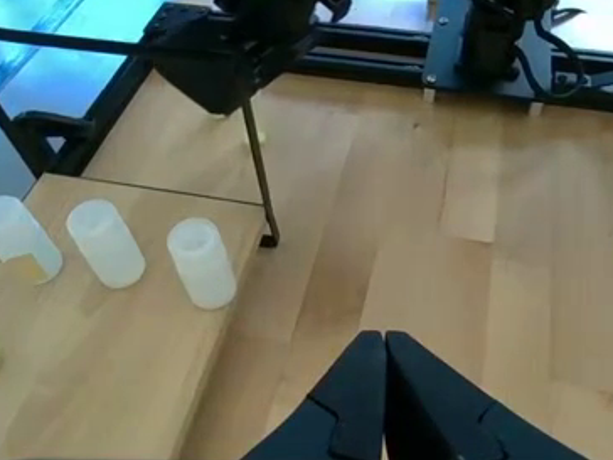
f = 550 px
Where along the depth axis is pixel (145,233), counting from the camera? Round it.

Around 42 centimetres

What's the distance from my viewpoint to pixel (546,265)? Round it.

Around 43 centimetres

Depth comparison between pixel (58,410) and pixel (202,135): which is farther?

Pixel (202,135)

